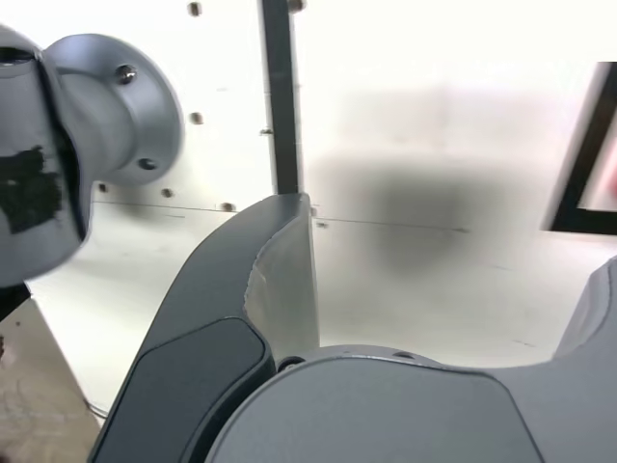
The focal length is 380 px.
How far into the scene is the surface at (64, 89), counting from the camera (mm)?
The depth is 207 mm.

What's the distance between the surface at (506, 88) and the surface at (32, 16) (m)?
About 0.304 m.

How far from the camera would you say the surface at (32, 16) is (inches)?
Roughly 9.7 in.

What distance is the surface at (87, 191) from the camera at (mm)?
Depth: 217 mm.

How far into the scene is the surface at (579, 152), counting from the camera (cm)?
22.7 cm or so.

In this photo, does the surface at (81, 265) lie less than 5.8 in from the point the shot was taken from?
No.

